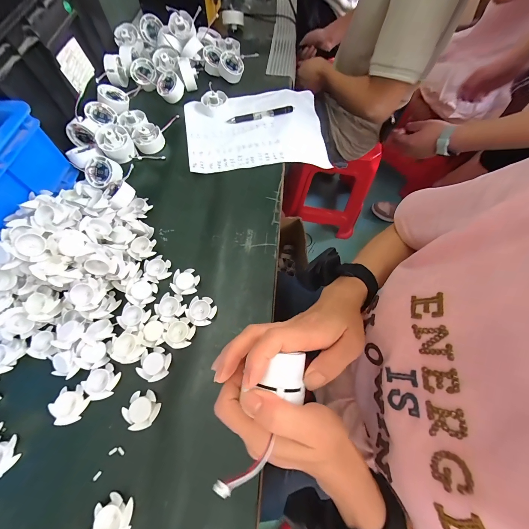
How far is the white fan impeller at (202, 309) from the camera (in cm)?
33.6
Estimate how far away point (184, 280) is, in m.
0.350
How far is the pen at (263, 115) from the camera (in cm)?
49.7
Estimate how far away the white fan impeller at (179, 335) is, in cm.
32.5
